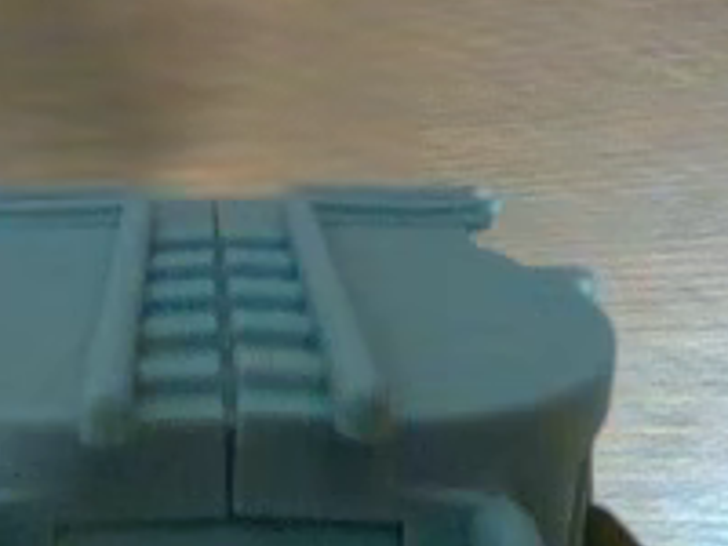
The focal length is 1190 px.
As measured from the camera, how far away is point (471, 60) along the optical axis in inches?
8.11

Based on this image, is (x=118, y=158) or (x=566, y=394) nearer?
(x=566, y=394)

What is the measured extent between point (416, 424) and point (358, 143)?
0.146 meters

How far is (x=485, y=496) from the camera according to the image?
0.071 meters

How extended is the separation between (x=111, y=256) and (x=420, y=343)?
0.080 ft

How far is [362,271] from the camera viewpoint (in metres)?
0.087

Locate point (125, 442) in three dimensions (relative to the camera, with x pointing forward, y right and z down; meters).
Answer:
(0.066, -0.013, 0.009)

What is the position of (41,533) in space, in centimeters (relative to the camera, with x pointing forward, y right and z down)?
(6.6, -1.8, 1.5)

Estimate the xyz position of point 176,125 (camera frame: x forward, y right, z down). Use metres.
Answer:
(0.211, -0.034, -0.027)

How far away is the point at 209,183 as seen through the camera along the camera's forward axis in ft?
0.701

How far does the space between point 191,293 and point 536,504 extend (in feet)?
0.085

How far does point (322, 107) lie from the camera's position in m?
0.209

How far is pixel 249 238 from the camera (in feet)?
0.298

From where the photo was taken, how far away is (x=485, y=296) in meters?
0.085

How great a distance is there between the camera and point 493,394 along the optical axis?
72 mm

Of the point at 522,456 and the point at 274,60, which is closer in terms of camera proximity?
the point at 522,456

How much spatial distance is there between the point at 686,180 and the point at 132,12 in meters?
0.100

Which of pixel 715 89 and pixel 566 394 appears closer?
pixel 566 394

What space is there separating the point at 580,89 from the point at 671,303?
4.1 cm

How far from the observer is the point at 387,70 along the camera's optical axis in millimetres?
207

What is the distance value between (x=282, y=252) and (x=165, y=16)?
12.8 cm
